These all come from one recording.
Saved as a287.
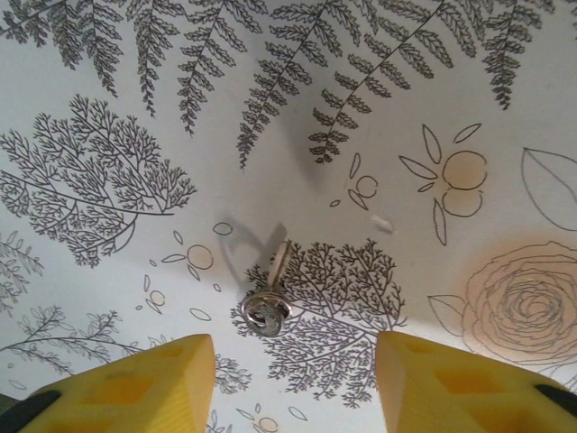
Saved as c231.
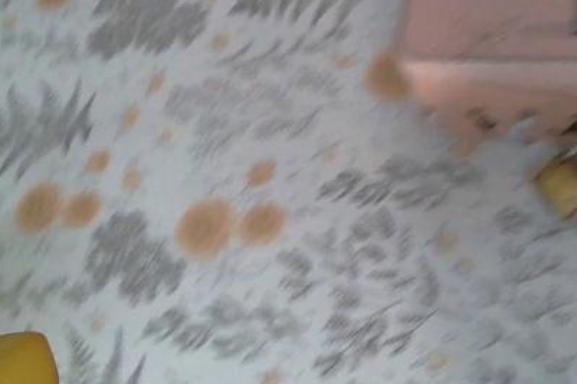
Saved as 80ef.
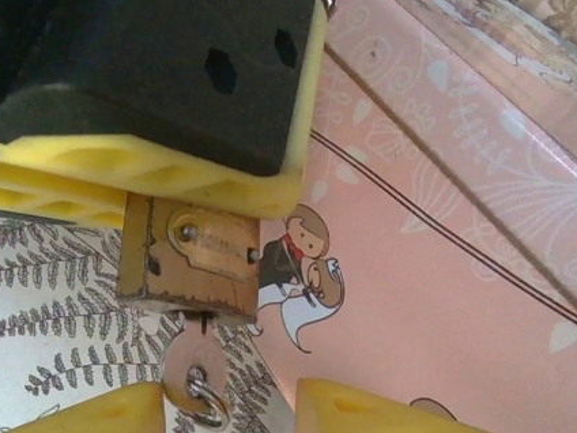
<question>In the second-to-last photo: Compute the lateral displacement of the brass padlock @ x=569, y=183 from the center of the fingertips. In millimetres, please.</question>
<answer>For the brass padlock @ x=569, y=183: 135 millimetres right.</answer>
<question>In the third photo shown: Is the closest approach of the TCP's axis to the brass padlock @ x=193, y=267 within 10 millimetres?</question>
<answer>No.</answer>
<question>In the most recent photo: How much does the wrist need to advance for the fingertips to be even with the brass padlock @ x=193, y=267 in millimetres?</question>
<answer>6 millimetres ahead.</answer>
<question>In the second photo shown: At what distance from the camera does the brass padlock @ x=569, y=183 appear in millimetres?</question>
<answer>Around 312 millimetres.</answer>
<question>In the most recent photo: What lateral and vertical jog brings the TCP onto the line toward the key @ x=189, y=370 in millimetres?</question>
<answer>You'd go 7 millimetres left and 4 millimetres up.</answer>
